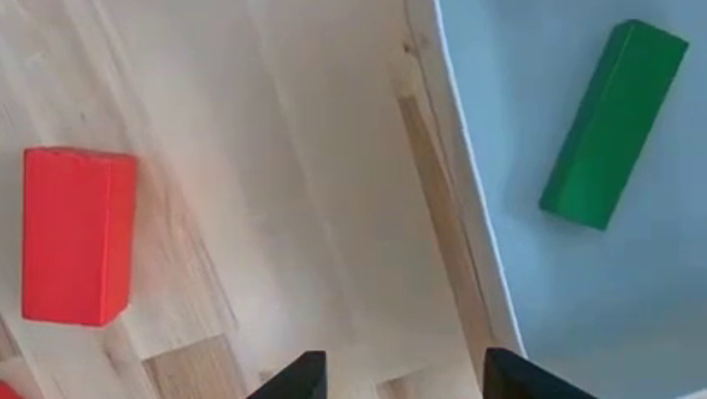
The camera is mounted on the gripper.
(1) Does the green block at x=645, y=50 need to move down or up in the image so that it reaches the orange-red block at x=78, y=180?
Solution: down
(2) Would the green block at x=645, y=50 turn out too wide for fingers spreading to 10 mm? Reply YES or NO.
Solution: YES
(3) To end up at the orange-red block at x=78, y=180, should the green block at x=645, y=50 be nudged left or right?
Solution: left
